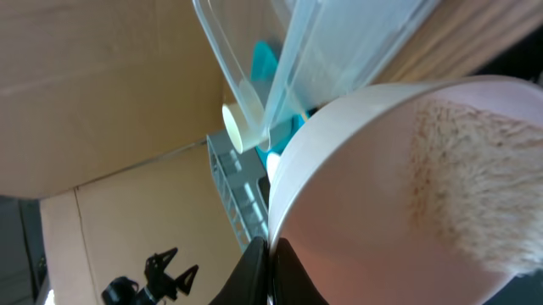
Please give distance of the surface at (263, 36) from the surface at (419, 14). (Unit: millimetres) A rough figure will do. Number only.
282
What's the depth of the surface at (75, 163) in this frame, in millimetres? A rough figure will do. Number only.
825
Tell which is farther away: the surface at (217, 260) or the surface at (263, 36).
surface at (217, 260)
